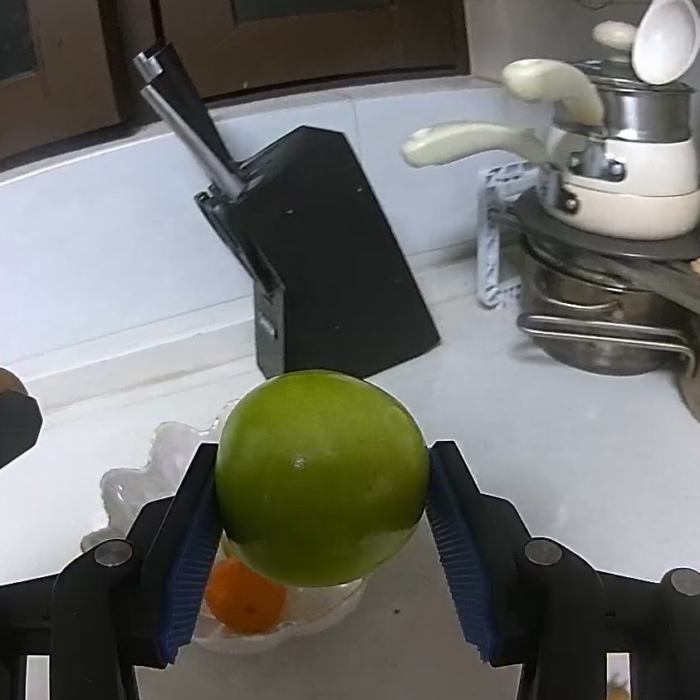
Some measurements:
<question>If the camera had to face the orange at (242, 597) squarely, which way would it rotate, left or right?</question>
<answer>Left</answer>
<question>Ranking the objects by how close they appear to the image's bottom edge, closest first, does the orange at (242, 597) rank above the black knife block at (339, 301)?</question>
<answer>Yes</answer>
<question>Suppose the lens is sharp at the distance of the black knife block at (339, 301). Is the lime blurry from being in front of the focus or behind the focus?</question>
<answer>In front of the focus</answer>
